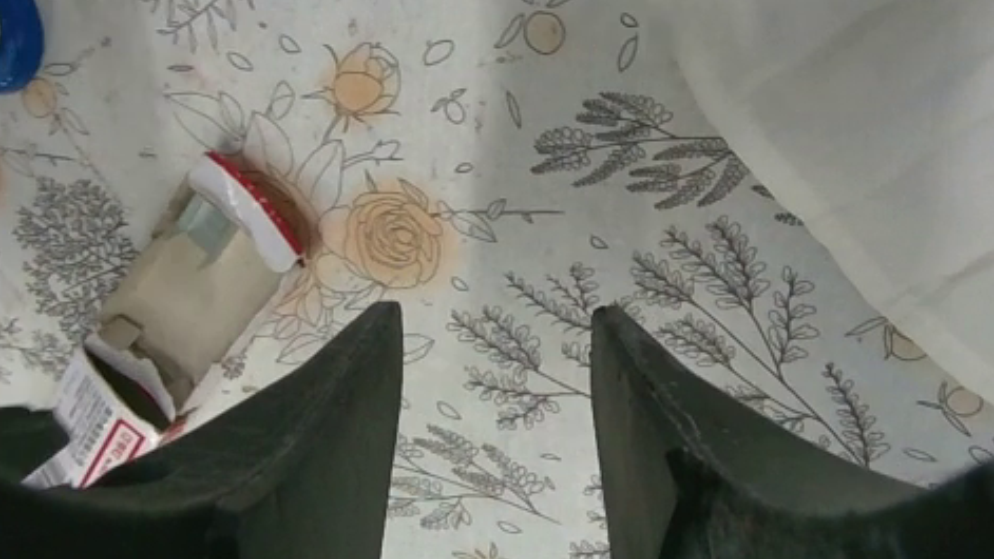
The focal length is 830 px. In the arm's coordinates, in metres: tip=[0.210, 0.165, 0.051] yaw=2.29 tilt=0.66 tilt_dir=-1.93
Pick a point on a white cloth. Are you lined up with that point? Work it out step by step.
White cloth: pixel (872, 24)
Where the gripper would land if lowered straight down: (568, 244)
Gap right in the picture ≈ 0.058 m
Gap up in the picture ≈ 0.053 m
Picture right, in the arm's axes = (cos(yaw), sin(yaw)) = (cos(2.29), sin(2.29)) = (-0.659, 0.752)
Picture up, in the arm's axes = (-sin(yaw), cos(yaw)) = (-0.752, -0.659)
Move = gap right * picture right + gap up * picture up = 0.058 * (-0.659, 0.752) + 0.053 * (-0.752, -0.659) = (-0.078, 0.009) m
Goal = tip + move = (0.210, 0.165) + (-0.078, 0.009) = (0.132, 0.174) m
Distance to move = sqrt((-0.078)^2 + 0.009^2) = 0.079 m
Lined up (within 0.02 m)? 0.079 >= 0.02, so no
